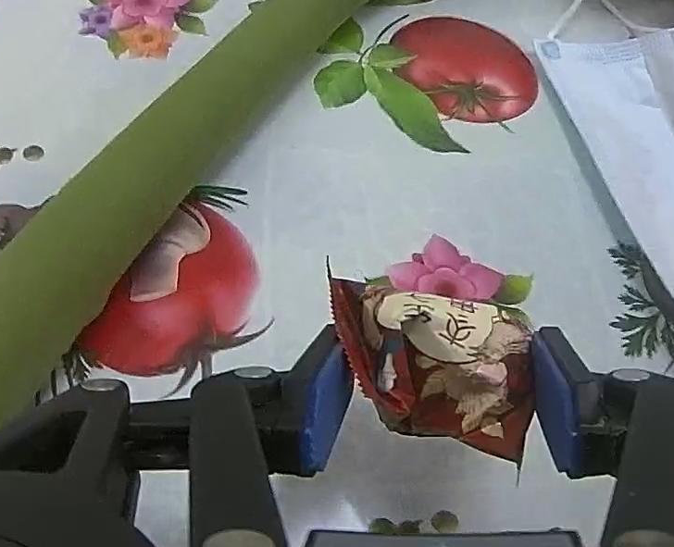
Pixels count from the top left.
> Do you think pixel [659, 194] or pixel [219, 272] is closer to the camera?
Pixel [219, 272].
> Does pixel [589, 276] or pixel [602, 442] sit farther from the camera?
Pixel [589, 276].
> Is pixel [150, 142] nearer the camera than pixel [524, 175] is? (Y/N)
Y.
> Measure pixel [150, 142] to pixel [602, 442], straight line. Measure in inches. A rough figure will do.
7 inches.
